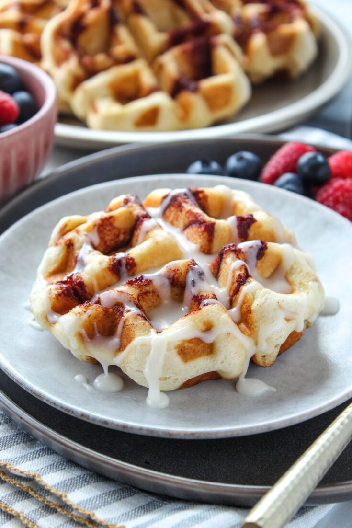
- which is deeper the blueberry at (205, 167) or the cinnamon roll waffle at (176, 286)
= blueberry
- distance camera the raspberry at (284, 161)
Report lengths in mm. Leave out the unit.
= 396
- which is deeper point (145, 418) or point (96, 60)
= point (96, 60)
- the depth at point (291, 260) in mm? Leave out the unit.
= 302
